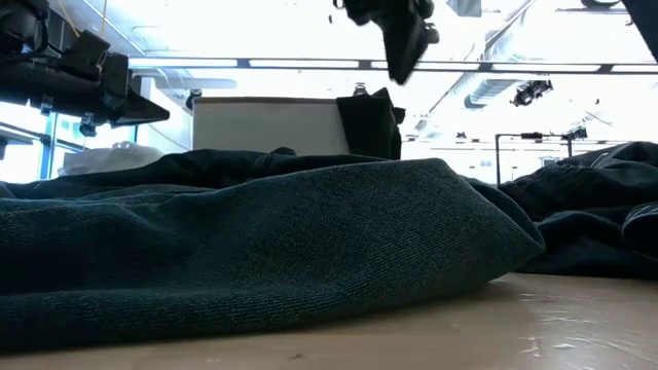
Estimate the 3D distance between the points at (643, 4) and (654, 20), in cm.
2.3
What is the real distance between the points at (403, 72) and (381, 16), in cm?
8.0
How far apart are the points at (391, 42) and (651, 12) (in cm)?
29.7
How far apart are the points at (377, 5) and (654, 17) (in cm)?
31.9
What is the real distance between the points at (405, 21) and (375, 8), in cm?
7.8
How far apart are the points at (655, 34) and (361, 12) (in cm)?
34.8
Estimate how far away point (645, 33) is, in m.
0.402
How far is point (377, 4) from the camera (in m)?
0.444
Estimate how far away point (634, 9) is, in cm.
40.2
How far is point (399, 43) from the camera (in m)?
0.406
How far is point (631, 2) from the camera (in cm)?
40.2
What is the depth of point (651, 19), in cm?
38.9
